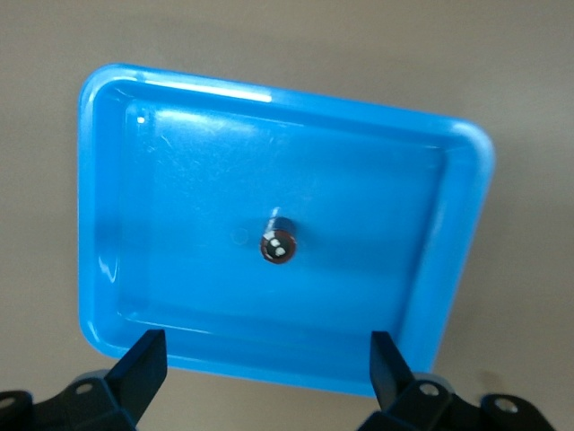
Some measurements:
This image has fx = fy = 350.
**Range to the tray at 269,94? A rough figure will do.**
10 inches

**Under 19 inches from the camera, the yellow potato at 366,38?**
not in this picture

**How far is the spot at 82,318 from where the picture was taken? A rough figure will do.**
13 inches

**Less than 6 inches from the camera: is that where the spot at 25,265 is?**
no

